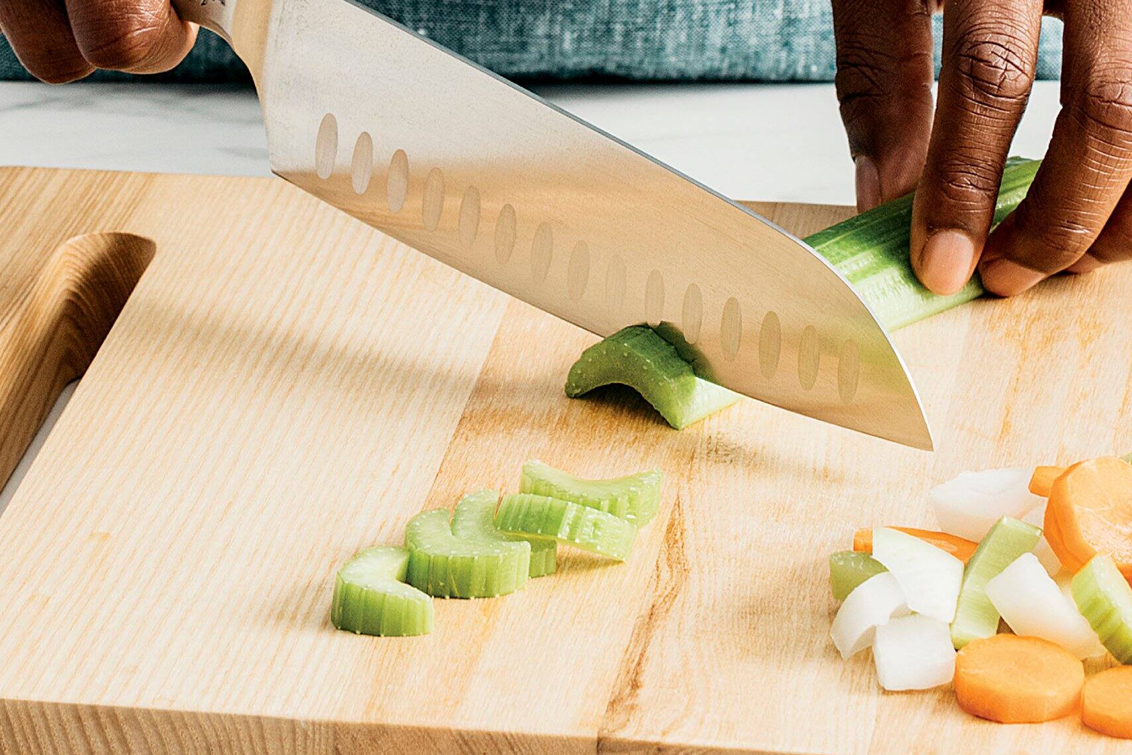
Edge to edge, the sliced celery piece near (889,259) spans 3.0 cm.
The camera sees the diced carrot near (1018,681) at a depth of 77.4 cm.
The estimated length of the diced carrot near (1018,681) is 2.7 cm.
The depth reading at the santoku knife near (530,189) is 92.9 cm.
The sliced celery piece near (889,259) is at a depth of 95.7 cm.
